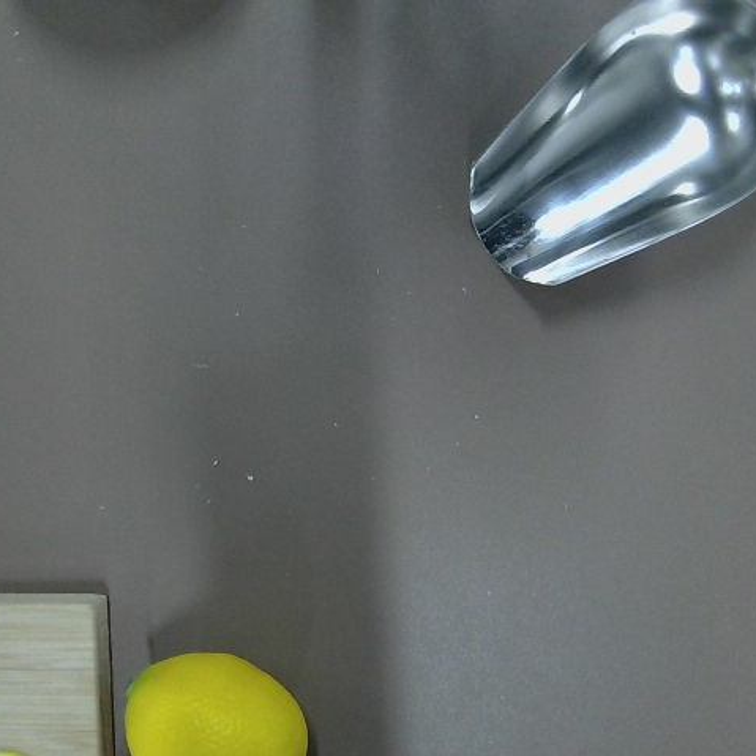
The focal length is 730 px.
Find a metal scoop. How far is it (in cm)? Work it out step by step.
Location: (638, 133)
Opposite edges: (598, 32), (738, 201)
Apparent size = √((738 − 598)² + (201 − 32)²) = 219 px
Real size ≈ 9.7 cm
Distance from the camera = focal length × real size ÷ apparent size = 730 × 9.7 ÷ 219 = 32.3 cm
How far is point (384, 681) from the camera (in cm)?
36.6
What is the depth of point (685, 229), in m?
0.35
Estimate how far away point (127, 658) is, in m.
0.38
